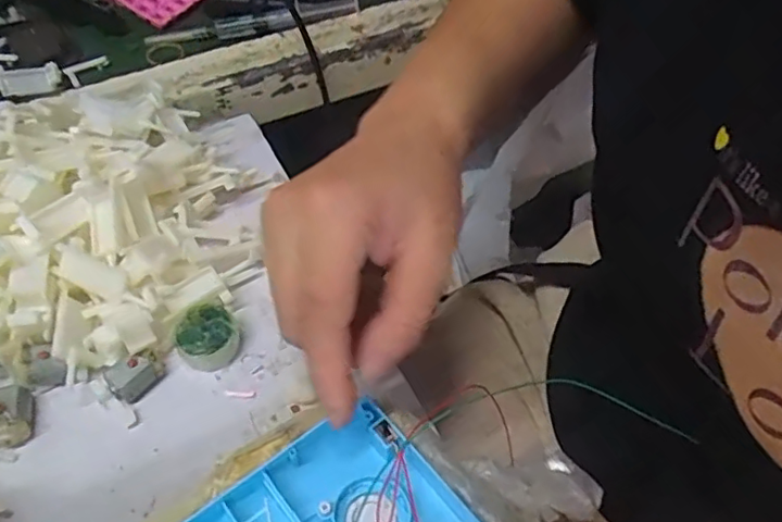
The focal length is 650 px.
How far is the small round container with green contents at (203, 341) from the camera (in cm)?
34.4
